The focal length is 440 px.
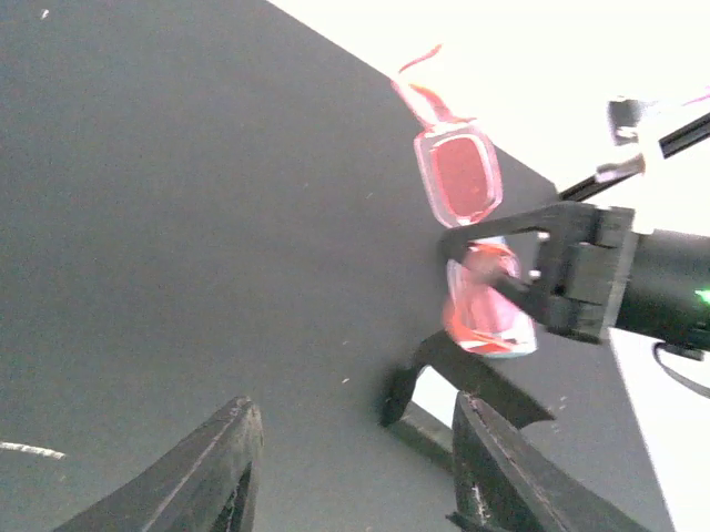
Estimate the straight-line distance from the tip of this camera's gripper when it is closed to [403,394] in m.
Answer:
0.278

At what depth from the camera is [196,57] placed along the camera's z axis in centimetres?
39.5

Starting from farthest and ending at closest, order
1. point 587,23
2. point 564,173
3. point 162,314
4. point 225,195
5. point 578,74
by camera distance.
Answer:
point 564,173
point 578,74
point 587,23
point 225,195
point 162,314

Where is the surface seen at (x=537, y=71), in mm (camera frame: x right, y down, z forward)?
(260, -285, 621)

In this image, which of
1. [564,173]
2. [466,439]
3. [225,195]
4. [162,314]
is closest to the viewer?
[466,439]

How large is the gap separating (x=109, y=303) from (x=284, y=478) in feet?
0.527

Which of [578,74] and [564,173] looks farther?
[564,173]

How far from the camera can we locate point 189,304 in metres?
0.299

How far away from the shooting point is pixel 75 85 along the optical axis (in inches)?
12.22

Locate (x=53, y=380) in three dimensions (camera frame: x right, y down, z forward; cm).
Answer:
(-16.4, 6.1, 23.4)

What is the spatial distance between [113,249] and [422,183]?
37.3 cm

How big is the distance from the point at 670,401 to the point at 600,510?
2.564ft

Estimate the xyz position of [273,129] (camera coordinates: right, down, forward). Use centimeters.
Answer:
(-8.0, -13.6, 42.1)

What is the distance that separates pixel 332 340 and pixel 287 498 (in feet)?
0.402

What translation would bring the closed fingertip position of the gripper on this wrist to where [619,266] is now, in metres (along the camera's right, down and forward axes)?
(0.119, -0.034, 0.102)

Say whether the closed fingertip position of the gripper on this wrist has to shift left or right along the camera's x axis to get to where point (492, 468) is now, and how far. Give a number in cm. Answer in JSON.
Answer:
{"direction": "right", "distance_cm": 2.1}

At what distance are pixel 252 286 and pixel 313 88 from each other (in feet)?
0.876

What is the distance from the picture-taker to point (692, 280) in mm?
198

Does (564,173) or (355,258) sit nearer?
(355,258)

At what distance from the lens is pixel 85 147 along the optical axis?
0.974 feet

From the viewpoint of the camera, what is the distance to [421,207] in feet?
1.733

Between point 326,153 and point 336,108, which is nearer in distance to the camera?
point 326,153

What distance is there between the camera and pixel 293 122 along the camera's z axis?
443 millimetres

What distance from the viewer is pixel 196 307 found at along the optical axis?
30.2cm

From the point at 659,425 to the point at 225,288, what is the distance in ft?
2.299

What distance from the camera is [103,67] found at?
0.331 metres

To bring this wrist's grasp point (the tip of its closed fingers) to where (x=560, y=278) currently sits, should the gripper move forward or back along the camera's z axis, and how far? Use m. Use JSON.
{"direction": "forward", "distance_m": 0.125}
